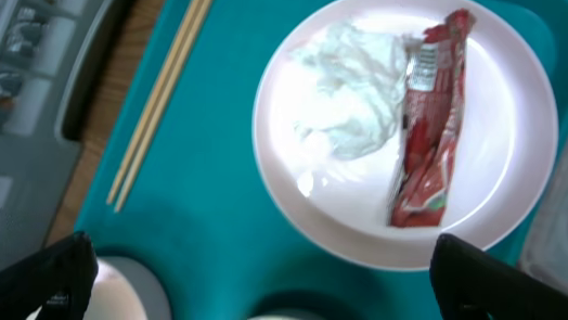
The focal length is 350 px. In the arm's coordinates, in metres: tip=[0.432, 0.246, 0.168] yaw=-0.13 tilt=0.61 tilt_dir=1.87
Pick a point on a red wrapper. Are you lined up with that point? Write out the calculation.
Red wrapper: pixel (434, 99)
Where the gripper would land if lowered straight down: (326, 199)
Error right in the picture: about 0.070 m
Error up in the picture: about 0.067 m
Picture right, in the arm's axes = (cos(yaw), sin(yaw)) = (cos(-0.13), sin(-0.13)) = (0.992, -0.130)
Picture up, in the arm's axes = (-sin(yaw), cos(yaw)) = (0.130, 0.992)
Move = error right * picture right + error up * picture up = 0.070 * (0.992, -0.130) + 0.067 * (0.130, 0.992) = (0.078, 0.057) m
Target = tip + move = (0.432, 0.246) + (0.078, 0.057) = (0.510, 0.303) m
Length of the move = sqrt(0.078^2 + 0.057^2) = 0.097 m
Lined up (within 0.02 m)? 0.097 >= 0.02, so no
